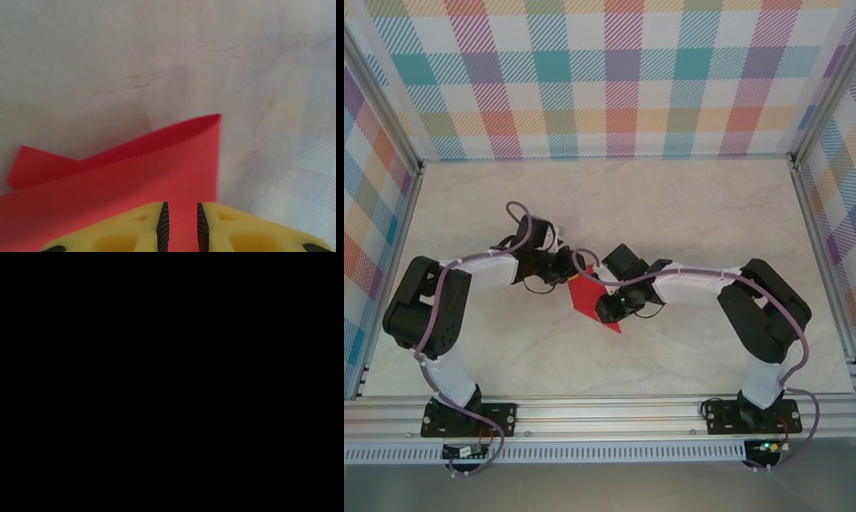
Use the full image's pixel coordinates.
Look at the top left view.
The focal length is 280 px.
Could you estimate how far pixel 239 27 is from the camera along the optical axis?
0.162m

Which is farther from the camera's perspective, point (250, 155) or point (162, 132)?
point (250, 155)

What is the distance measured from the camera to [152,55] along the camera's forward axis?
4.81 inches

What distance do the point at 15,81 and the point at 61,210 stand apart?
5.0 centimetres

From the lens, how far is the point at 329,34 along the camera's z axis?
27.2 cm

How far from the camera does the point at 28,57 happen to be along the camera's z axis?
0.290 ft

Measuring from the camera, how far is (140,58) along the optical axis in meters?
0.118

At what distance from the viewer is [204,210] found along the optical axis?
0.082 meters

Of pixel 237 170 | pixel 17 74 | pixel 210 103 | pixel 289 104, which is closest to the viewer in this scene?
pixel 17 74

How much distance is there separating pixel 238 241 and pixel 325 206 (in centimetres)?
42.3

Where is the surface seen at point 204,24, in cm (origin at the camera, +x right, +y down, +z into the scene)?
(1.9, -5.3, 14.1)

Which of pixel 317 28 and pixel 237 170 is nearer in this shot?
pixel 237 170

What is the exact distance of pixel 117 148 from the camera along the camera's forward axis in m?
0.120

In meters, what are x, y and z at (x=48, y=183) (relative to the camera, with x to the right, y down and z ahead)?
(-0.041, 0.020, 0.099)

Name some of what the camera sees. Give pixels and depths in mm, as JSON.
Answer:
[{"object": "red paper sheet", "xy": [122, 177], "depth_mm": 121}]

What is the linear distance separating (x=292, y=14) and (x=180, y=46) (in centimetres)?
12.5

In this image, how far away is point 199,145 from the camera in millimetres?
151
